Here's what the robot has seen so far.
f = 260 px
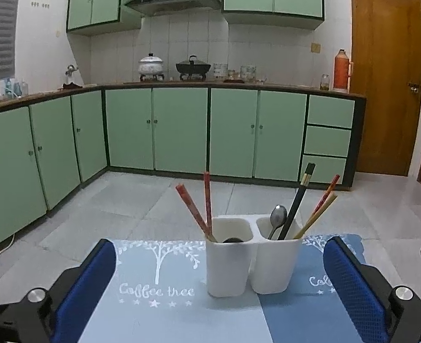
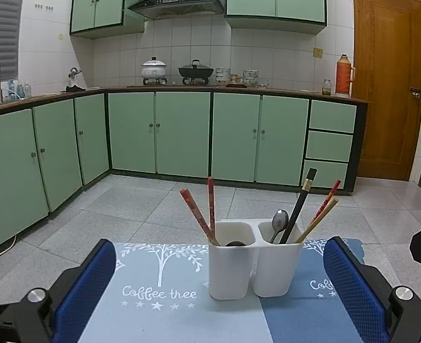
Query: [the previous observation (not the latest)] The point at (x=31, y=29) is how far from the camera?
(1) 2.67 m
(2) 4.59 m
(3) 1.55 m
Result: (3) 1.55 m
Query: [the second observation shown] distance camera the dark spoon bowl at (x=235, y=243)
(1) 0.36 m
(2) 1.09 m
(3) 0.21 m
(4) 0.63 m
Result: (1) 0.36 m
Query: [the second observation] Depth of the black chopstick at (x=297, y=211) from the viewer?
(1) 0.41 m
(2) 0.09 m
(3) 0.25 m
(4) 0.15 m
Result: (1) 0.41 m
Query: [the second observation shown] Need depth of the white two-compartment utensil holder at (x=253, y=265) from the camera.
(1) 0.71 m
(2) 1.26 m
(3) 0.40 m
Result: (3) 0.40 m
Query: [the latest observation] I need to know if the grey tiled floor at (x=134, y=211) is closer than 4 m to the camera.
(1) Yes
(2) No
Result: (1) Yes
